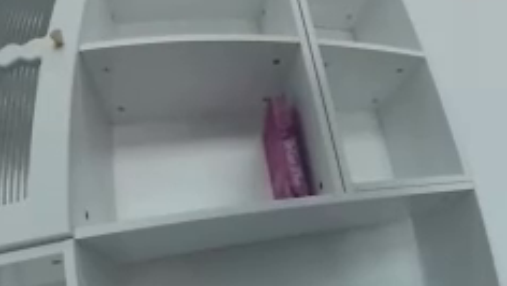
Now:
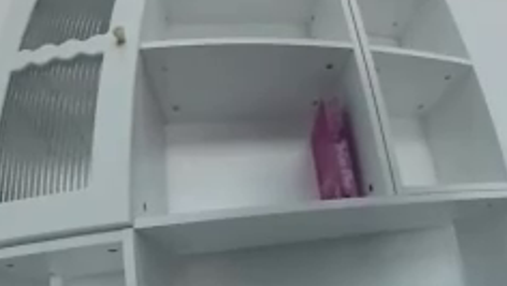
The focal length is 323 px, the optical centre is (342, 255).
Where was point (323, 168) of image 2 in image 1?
[274, 167]
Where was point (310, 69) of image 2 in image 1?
[257, 66]
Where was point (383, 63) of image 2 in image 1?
[332, 57]
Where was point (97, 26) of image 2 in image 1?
[37, 29]
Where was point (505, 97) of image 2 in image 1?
[462, 89]
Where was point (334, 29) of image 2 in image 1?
[283, 23]
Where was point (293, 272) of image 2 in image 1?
[248, 273]
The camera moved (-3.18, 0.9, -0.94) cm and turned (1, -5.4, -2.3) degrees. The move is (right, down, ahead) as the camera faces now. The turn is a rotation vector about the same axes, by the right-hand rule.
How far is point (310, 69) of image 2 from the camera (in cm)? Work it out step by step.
Match in image 1: (257, 66)
Lens distortion: too large to triangulate
Depth by eye ≈ 60.4 cm
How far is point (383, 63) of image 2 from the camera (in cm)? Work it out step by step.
Match in image 1: (332, 57)
Lens distortion: too large to triangulate
Depth by eye ≈ 61.6 cm
